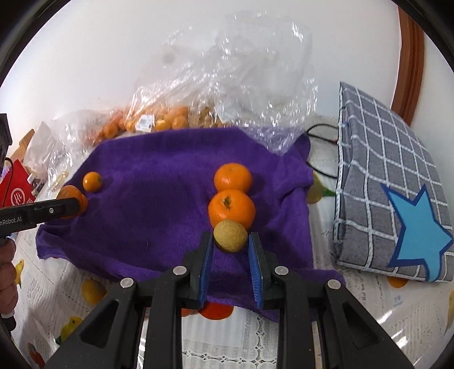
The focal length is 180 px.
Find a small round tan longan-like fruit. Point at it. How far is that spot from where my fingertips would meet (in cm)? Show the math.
Where the fingertips would meet: at (231, 241), depth ≈ 12.9 cm
Small round tan longan-like fruit: at (230, 236), depth ≈ 11.1 cm
Ahead = object depth − fingertip depth = 11.1 − 12.9 = -1.8 cm
Right of the fingertips ≈ -0.1 cm
Down from the fingertips ≈ -0.8 cm
Distance = √(ahead² + right² + down²) = √((-1.8)² + (-0.1)² + (-0.8)²) = 2.0 cm
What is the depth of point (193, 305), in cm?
6.3
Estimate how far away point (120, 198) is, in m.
0.205
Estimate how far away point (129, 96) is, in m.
0.368
